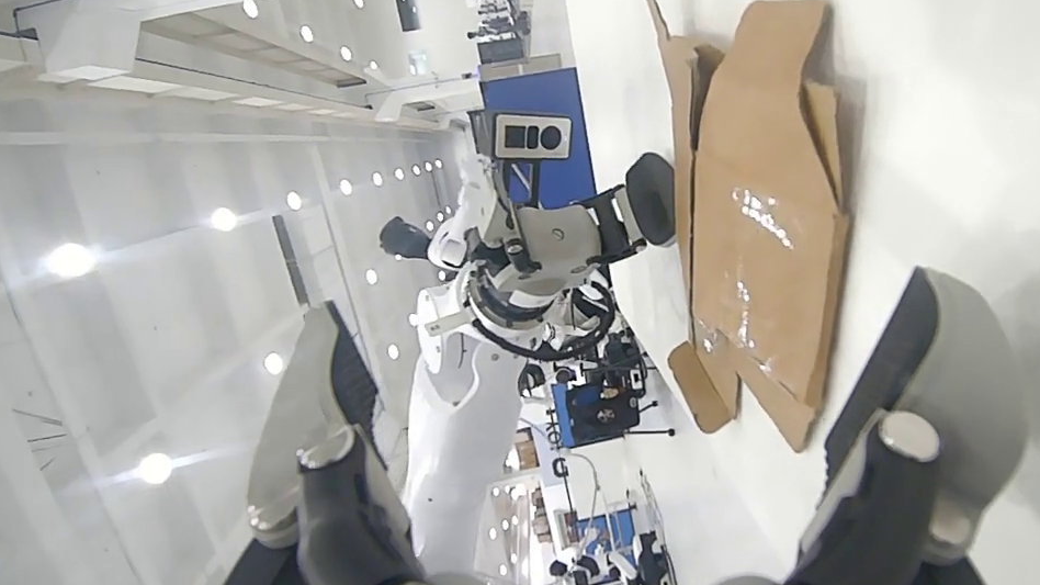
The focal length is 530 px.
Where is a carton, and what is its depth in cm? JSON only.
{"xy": [759, 184], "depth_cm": 19.6}
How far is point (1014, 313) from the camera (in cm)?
11.2
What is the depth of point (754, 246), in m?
0.212
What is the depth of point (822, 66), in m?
0.165
